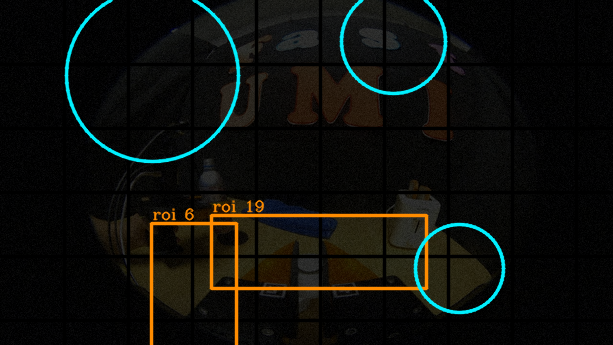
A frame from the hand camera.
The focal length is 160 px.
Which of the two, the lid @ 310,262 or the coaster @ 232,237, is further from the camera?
the coaster
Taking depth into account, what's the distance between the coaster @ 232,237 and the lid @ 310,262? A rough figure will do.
41 cm
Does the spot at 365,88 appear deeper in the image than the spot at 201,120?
no
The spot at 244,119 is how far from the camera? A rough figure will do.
68 cm
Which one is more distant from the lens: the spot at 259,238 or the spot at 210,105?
the spot at 210,105
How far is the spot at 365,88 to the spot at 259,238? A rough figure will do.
74 cm
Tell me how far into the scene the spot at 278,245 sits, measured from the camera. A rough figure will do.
42 cm
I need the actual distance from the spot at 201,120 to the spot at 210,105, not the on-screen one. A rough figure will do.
13 cm
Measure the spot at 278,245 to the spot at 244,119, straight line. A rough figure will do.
67 cm
